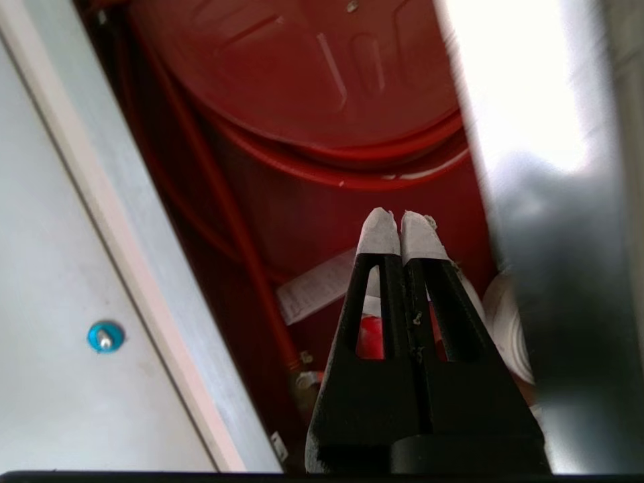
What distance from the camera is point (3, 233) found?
0.649 meters

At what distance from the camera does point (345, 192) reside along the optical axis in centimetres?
63.4

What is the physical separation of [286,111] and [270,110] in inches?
0.66

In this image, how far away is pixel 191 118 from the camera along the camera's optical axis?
1.679 ft

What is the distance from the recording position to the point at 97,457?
0.734 meters

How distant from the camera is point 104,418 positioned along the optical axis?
0.723 meters

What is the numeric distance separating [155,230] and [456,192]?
0.426 m

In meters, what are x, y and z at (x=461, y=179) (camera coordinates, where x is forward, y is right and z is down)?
(0.643, 0.212, -0.094)

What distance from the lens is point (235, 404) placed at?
19.72 inches

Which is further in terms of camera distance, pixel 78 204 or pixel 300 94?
pixel 78 204

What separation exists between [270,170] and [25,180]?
0.340m

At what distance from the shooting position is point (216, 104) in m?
0.464

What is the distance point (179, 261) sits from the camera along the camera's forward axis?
1.508 feet

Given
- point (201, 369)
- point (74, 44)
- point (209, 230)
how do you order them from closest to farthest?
point (74, 44) → point (201, 369) → point (209, 230)

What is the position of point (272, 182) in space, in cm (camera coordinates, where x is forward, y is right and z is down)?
(62.0, -6.8, -8.2)

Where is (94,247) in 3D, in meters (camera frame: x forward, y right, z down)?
(0.667, -0.333, 0.010)

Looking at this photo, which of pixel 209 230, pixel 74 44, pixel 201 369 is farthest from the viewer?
pixel 209 230

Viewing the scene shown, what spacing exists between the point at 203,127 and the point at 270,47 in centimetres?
13.4

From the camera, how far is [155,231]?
450 mm

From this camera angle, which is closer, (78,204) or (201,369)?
(201,369)

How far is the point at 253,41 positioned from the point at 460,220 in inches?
15.52

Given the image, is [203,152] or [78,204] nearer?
[203,152]

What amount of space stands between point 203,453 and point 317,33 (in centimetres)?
68.5
